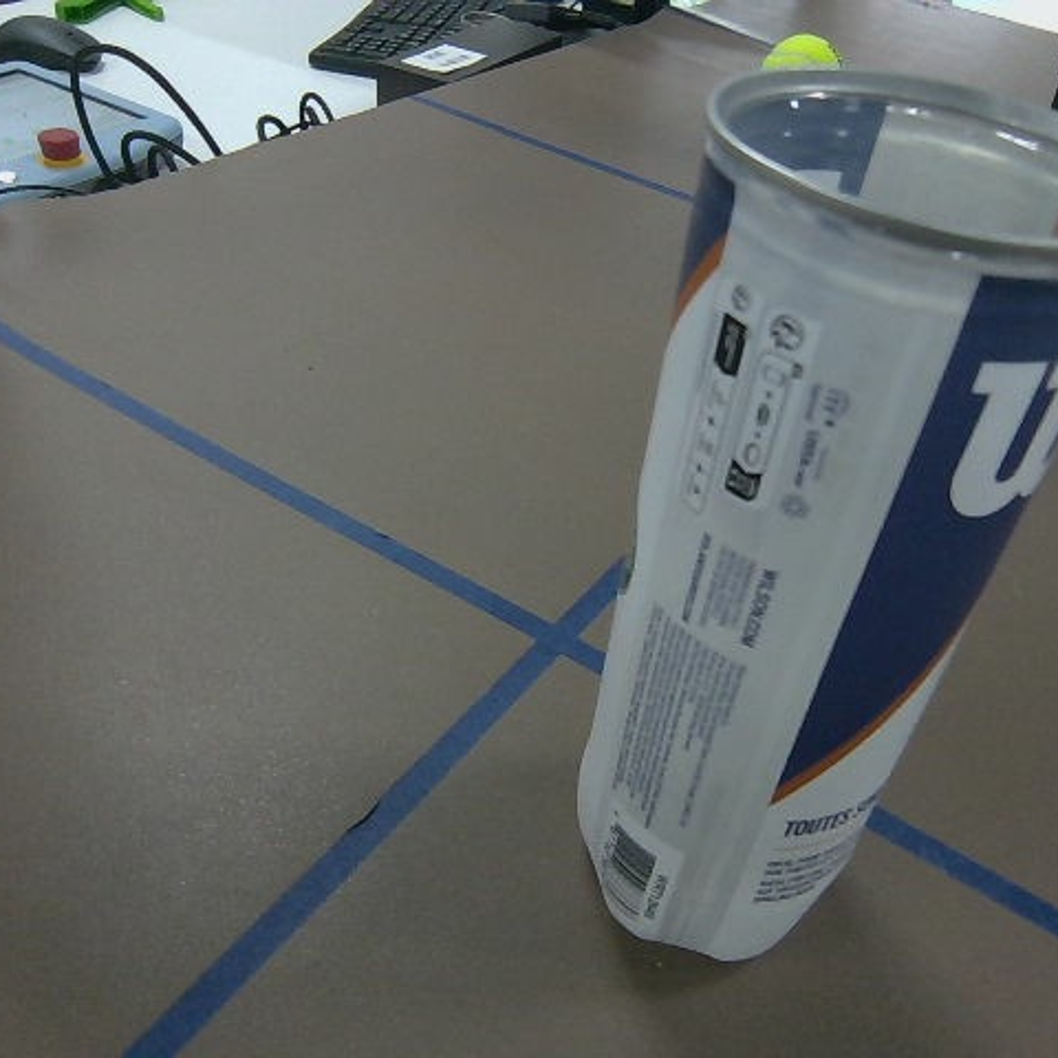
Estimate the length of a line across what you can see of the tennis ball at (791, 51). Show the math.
Physical size ≈ 4.8 cm
Edges: (769, 52), (833, 50)
Apparent size = √((833 − 769)² + (52 − 50)²) = 64 px
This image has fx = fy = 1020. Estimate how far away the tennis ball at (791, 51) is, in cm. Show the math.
Distance from the camera = focal length × physical size ÷ apparent size = 1020 × 4.8 ÷ 64 = 76.5 cm
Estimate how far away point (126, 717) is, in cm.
31.8
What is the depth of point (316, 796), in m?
0.304
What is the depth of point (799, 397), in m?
0.162
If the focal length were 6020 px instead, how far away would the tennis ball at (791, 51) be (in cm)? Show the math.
Distance from the camera = focal length × physical size ÷ apparent size = 6020 × 4.8 ÷ 64 = 451.5 cm
